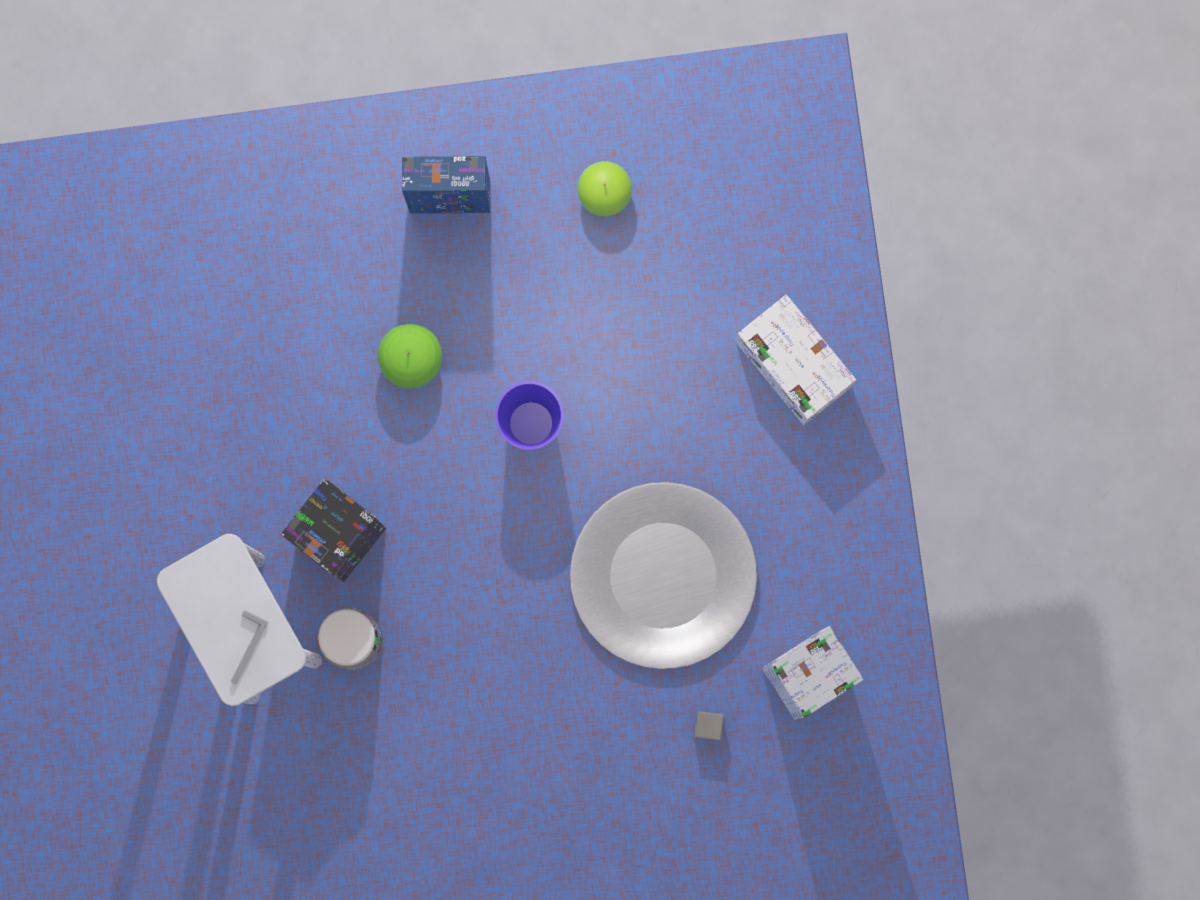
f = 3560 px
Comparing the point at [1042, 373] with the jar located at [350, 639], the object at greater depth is the point at [1042, 373].
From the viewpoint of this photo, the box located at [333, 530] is 383 cm away.
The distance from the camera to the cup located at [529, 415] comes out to 403 cm.
